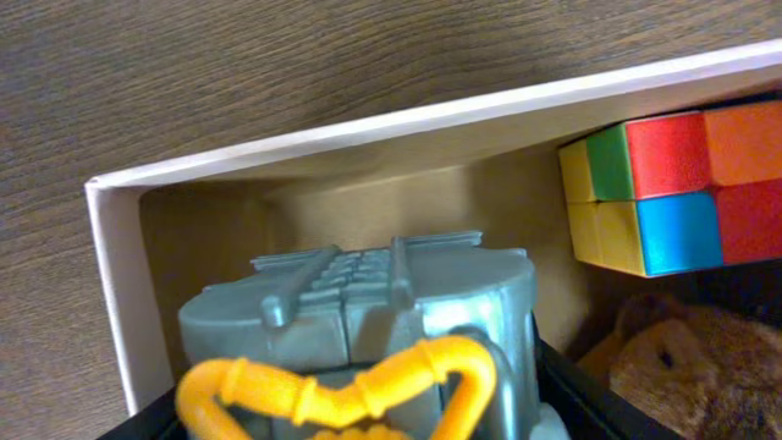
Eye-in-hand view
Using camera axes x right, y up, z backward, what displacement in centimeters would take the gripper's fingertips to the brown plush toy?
(7.5, -0.2, 0.0)
